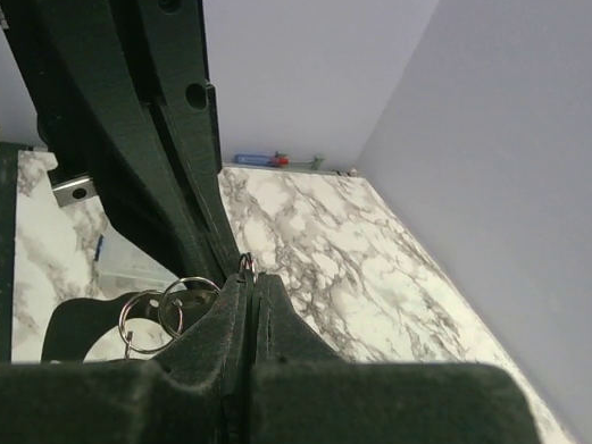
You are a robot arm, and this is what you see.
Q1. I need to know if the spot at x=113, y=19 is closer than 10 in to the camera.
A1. Yep.

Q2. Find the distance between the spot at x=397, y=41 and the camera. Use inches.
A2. 35.6 in.

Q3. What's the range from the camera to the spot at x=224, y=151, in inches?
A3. 36.1 in.

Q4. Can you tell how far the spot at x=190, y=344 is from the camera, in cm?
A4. 8.5 cm.

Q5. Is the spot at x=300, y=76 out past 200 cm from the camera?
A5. Nope.

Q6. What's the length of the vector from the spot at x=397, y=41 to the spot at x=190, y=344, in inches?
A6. 36.7 in.

